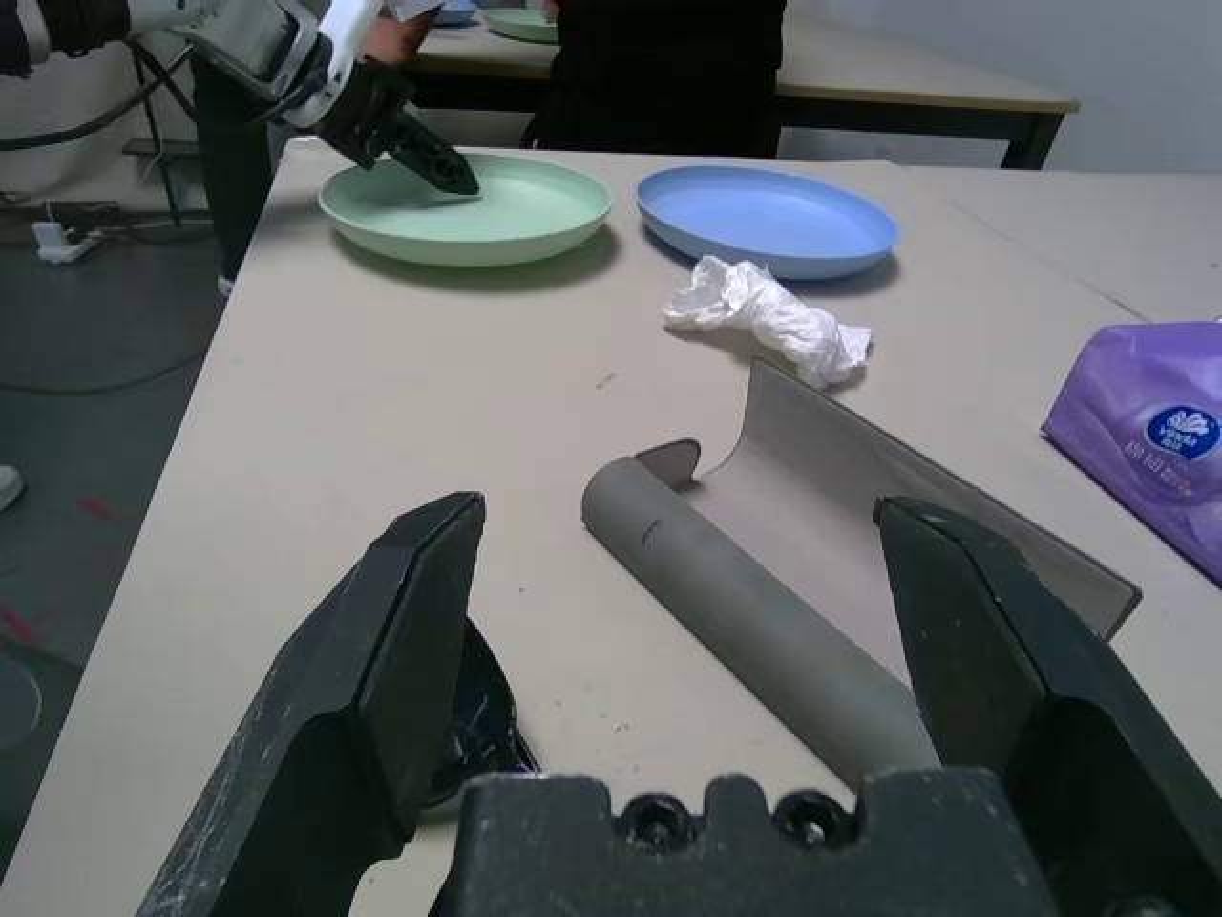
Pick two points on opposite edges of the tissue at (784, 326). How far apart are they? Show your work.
Actual size ≈ 10.1 cm
Opposite edges: (691, 287), (866, 360)
Size in the image = √((866 − 691)² + (360 − 287)²) = 190 px
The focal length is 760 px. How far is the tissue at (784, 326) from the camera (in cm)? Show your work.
Depth = focal length × actual size / size in the image = 760 × 10.1 / 190 = 40.4 cm
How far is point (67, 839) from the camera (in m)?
0.171
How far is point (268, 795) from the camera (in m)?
0.066
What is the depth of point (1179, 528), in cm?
30.4
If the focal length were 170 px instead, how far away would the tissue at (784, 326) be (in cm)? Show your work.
Depth = focal length × actual size / size in the image = 170 × 10.1 / 190 = 9.0 cm
